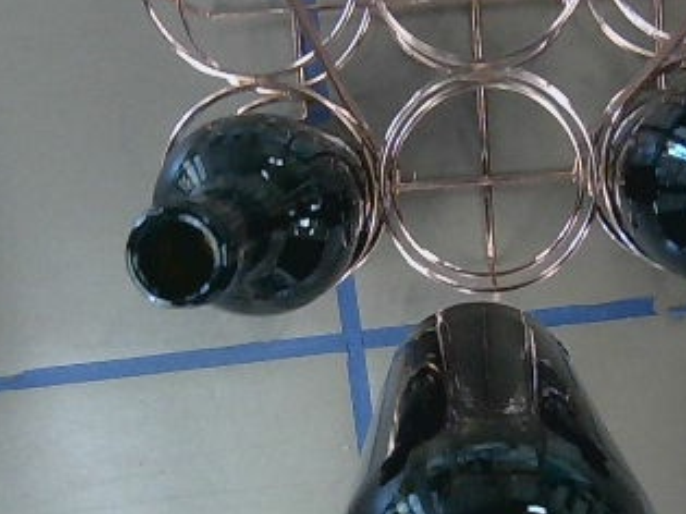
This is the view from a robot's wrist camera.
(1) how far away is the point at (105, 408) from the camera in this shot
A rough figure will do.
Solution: About 540 millimeters
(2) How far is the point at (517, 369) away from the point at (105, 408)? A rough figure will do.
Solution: About 349 millimeters
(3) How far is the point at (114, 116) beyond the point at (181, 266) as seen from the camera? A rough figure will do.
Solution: About 263 millimeters
